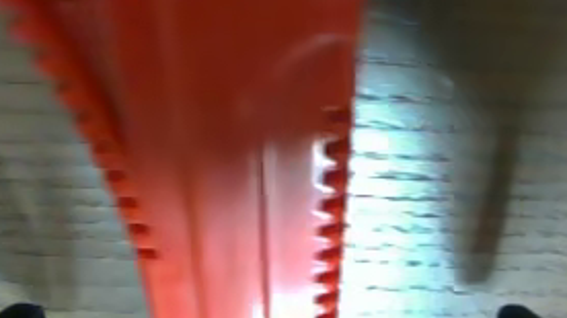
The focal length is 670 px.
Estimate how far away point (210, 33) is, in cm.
6.1
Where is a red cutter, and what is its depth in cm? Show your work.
Position in the image: (214, 165)
Opposite edges: (86, 138), (362, 12)
Size in the image = √((362 − 86)² + (138 − 12)²) = 303 px
Actual size ≈ 3.1 cm
Distance from the camera = focal length × actual size ÷ size in the image = 670 × 3.1 ÷ 303 = 6.9 cm
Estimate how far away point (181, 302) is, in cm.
8.2
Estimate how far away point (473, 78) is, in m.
0.08
